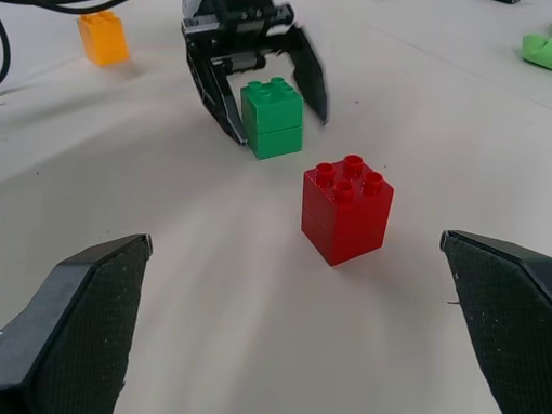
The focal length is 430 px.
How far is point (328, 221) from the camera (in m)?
0.197
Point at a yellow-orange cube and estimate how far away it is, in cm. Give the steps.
Position in the image: (104, 39)
Edges: (83, 44), (125, 34)
Size in the image = √((125 - 83)² + (44 - 34)²) = 43 px
Physical size ≈ 3.9 cm
Distance = focal length × physical size / size in the image = 430 × 3.9 / 43 = 39.0 cm
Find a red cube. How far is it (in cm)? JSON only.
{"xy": [346, 210], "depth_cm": 19.0}
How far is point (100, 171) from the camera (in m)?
0.272
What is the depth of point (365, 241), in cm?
20.8
